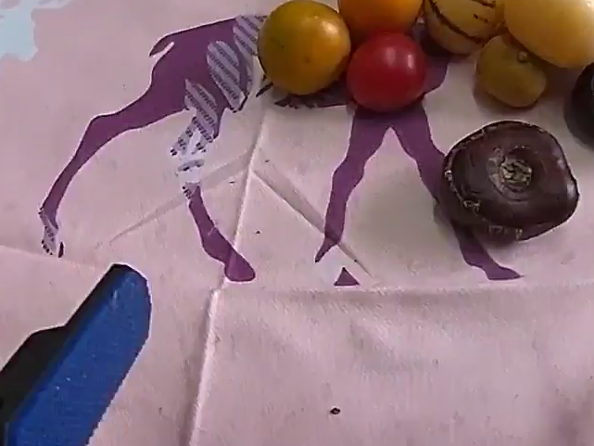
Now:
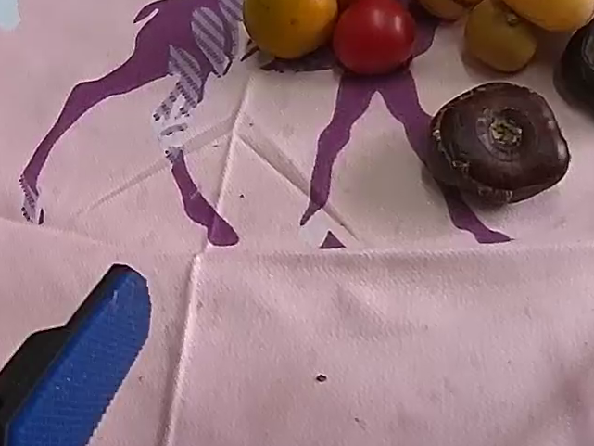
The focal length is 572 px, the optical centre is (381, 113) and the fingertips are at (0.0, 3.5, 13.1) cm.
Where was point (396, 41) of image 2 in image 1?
[408, 78]
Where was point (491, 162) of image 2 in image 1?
[501, 201]
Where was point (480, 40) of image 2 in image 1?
[491, 76]
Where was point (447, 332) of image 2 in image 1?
[456, 366]
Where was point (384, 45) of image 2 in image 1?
[396, 83]
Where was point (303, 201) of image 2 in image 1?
[318, 238]
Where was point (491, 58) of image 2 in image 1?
[502, 94]
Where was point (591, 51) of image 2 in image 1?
out of view
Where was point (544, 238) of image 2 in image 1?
[552, 275]
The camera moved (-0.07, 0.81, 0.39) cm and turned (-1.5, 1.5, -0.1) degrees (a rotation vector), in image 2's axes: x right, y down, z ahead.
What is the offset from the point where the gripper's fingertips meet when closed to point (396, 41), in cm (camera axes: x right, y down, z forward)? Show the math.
In image 1: (408, 78)
Lens distortion: small
Corrected for the turn = (408, 78) rotated by (1.5, -1.5, 0.1) degrees = (393, 63)
Shift in y = 63 - 41 = 22 px
Pixels from centre = 63 - 113 = -50 px
Depth = (focal length × move down - pixels from centre × move ahead) / shift = (572 × 0.81 - (-50) × 0.39) / 22 = (463.32 - (-19.5)) / 22 = 482.82 / 22 = 21.9 cm
Right of the camera = (x - centre x) × depth / focal length = (396 - 381) × 21.9 / 572 = 0.6 cm
Down from the camera = (y - centre y) × depth / focal length = (41 - 113) × 21.9 / 572 = -2.8 cm
From the fingertips = (right, down, depth) - fingertips = (0.6, -2.8, 21.9) - (0.0, 3.5, 13.1) = (0.6, -6.3, 8.8) cm
Would the fingertips close on that exact spot? no
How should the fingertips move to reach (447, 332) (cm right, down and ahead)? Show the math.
In image 1: (456, 366)
Lens distortion: too large to triangulate
Estimated depth ≈ 15.4 cm
Right of the camera ≈ 1.9 cm
Down from the camera ≈ 6.2 cm
From the fingertips = (right, down, depth) - fingertips = (1.9, 6.2, 15.4) - (0.0, 3.5, 13.1) = (1.9, 2.7, 2.3) cm
Would the fingertips close on that exact spot? no
